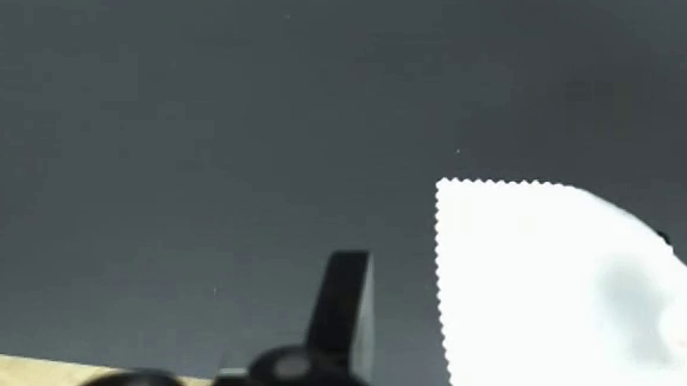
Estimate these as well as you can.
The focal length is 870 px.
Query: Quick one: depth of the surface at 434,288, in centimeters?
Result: The surface at 434,288 sits about 51.6 centimeters away.
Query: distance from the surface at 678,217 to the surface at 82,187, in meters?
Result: Around 0.336 meters.
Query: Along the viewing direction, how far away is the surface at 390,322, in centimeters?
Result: Its depth is about 53.4 centimeters.
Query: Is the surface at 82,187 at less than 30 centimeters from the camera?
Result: No
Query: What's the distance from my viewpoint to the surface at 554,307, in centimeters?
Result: 22.5 centimeters from the camera.
